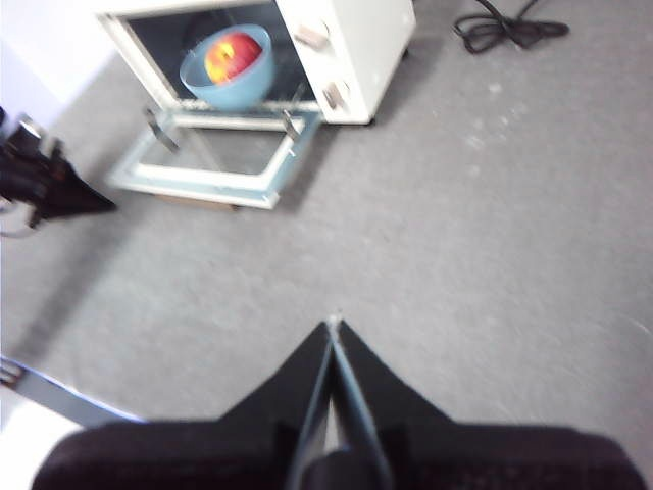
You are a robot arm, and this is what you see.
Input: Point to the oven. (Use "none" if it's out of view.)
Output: x=357, y=42
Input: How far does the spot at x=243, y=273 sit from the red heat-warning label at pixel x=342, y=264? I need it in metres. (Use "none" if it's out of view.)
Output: none
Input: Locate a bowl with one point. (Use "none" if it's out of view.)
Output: x=227, y=84
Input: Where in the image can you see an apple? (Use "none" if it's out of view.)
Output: x=233, y=56
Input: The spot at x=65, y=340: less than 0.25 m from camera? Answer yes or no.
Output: no
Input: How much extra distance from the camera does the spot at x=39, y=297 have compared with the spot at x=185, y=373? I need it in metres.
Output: 0.135
